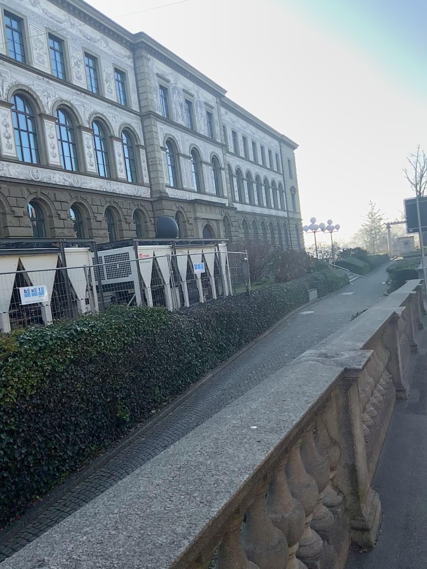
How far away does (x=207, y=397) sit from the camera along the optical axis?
2.12 metres

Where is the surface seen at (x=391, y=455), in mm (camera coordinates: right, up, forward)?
(1472, -1460, 3887)

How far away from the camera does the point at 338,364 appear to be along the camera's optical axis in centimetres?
257

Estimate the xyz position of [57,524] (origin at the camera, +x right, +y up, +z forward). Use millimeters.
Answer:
(-350, -558, 1070)

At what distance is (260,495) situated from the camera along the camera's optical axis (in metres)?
1.78

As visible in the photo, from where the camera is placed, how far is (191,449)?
4.72 ft

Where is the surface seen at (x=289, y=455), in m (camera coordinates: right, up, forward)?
(0.34, -0.79, 2.10)

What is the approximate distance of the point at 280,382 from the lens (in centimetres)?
221

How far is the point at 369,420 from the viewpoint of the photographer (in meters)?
3.06

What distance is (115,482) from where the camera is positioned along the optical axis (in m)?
1.27

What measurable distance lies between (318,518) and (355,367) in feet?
2.66

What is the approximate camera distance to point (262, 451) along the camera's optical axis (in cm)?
140

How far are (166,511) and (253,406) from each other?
819 mm

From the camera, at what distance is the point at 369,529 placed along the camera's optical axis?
2.65m
